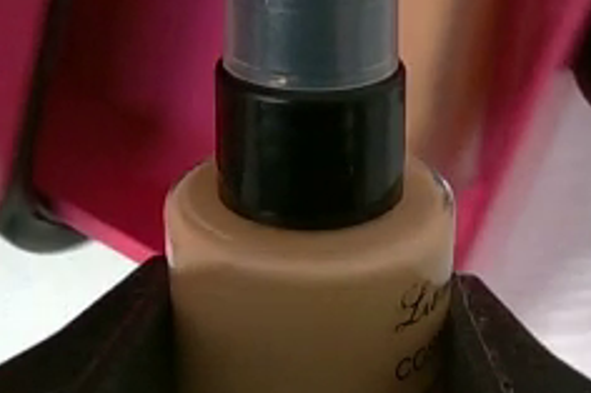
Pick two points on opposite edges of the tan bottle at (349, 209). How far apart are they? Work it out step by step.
True size ~ 3.5 cm
Edges: (166, 209), (452, 209)
Size in the image = 452 - 166 = 286 px
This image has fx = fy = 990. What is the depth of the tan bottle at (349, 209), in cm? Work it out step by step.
Distance = focal length * true size / size in the image = 990 * 3.5 / 286 = 12.1 cm
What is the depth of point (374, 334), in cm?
11.6
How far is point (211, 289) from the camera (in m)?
0.12
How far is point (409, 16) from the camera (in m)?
0.17
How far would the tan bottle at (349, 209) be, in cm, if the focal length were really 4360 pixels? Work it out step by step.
Distance = focal length * true size / size in the image = 4360 * 3.5 / 286 = 53.4 cm
